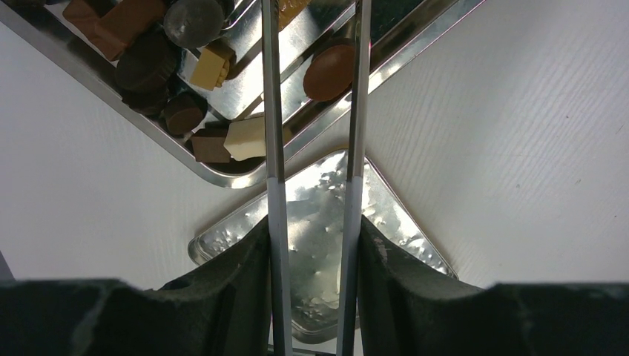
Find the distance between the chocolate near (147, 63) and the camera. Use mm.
182 mm.
